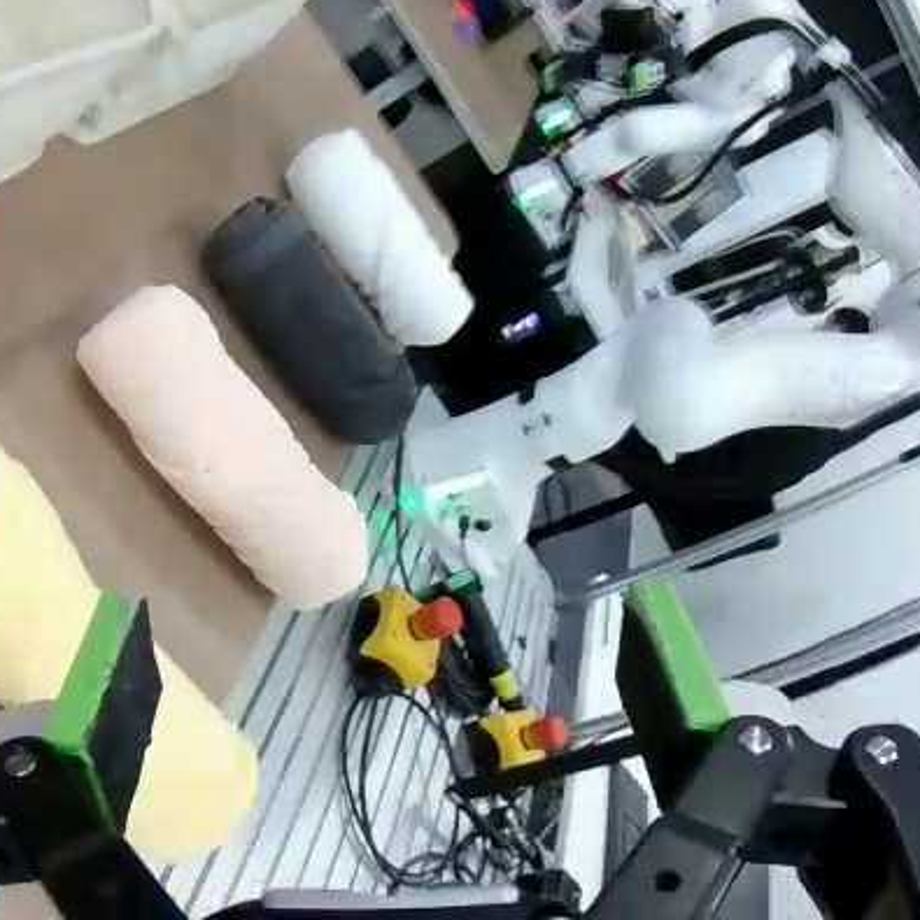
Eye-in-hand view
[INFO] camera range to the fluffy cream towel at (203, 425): 0.460 meters
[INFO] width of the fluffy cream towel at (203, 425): 0.074 meters
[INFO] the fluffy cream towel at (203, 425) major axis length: 0.213 meters
